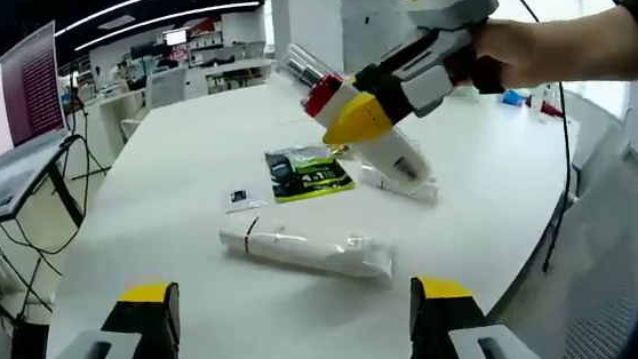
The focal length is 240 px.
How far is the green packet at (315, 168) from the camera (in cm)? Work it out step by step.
True span ≈ 11.1 cm
Opposite edges: (273, 178), (339, 164)
Apparent span = √((339 − 273)² + (178 − 164)²) = 67 px
Depth = focal length × true span ÷ apparent span = 240 × 11.1 ÷ 67 = 39.8 cm
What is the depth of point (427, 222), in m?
0.27
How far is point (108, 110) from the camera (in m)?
1.94
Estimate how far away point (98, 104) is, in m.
1.81
